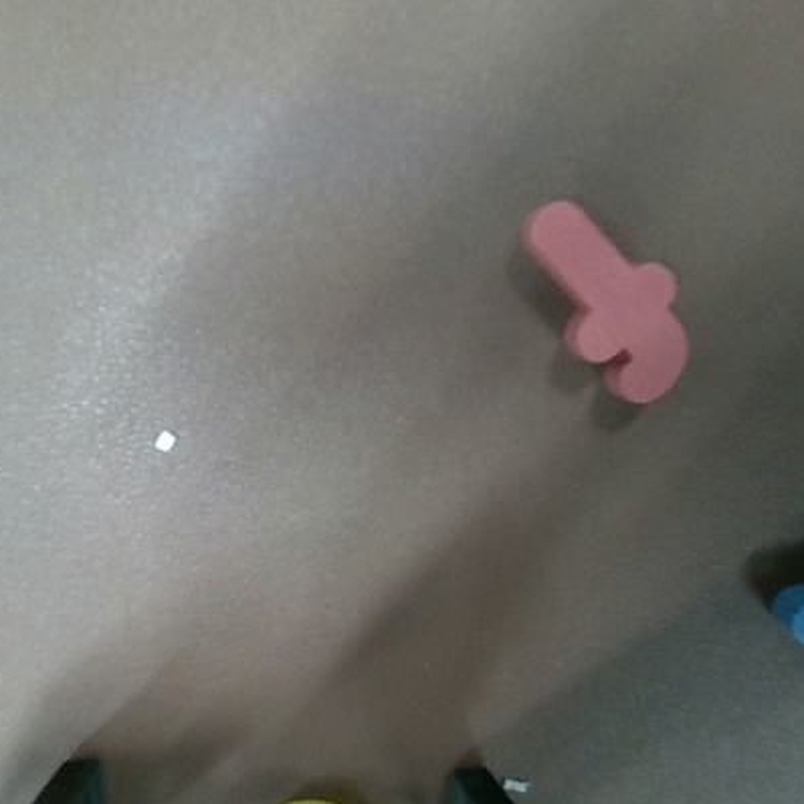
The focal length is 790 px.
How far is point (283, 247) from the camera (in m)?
0.124
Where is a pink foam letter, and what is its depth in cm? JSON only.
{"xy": [607, 306], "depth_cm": 11.8}
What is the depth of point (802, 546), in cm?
13.0
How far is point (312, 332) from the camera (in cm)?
12.7
